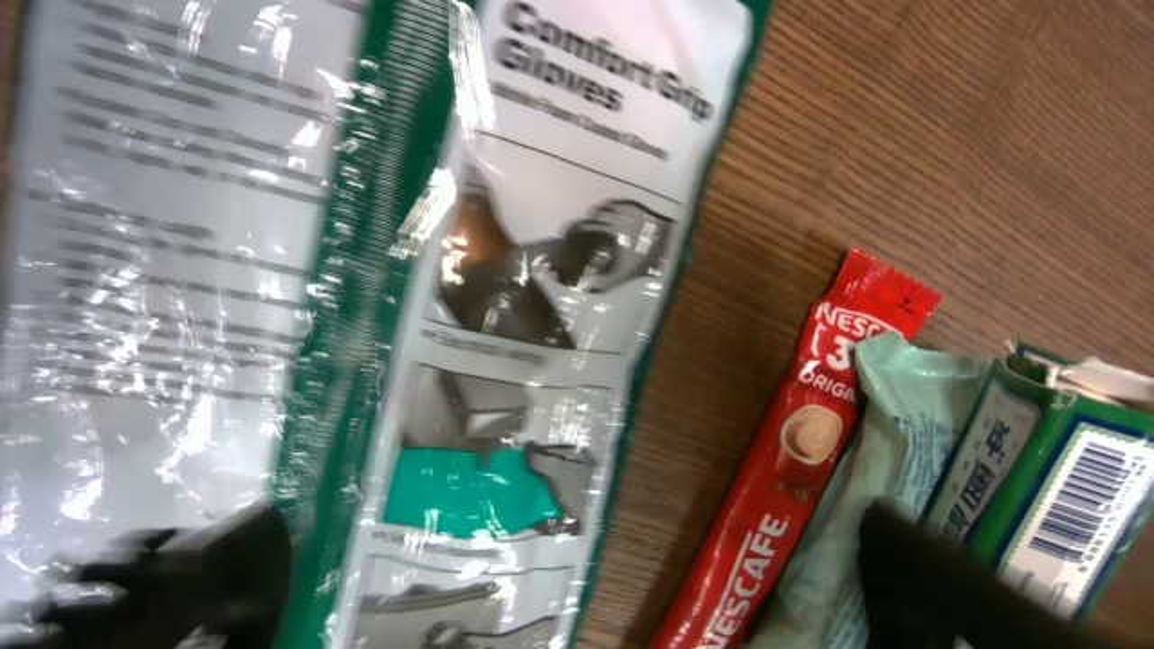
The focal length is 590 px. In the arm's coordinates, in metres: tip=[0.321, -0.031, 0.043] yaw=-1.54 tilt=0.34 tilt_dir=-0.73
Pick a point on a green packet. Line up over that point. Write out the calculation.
Green packet: pixel (1059, 523)
Where the gripper would land: (530, 433)
Gap right in the image ≈ 0.095 m
Gap up in the image ≈ -0.007 m
Image right, in the arm's axes = (cos(yaw), sin(yaw)) = (cos(-1.54), sin(-1.54)) = (0.031, -1.000)
Image up, in the arm's axes = (-sin(yaw), cos(yaw)) = (1.000, 0.031)
Move = gap right × image right + gap up × image up = 0.095 × (0.031, -1.000) + (-0.007) × (1.000, 0.031) = (-0.004, -0.095) m
Target = tip + move = (0.321, -0.031) + (-0.004, -0.095) = (0.317, -0.126) m
Length of the move = √((-0.004)² + (-0.095)²) = 0.095 m
Lined up before the move (within 0.02 m)? 0.095 ≥ 0.02, so no
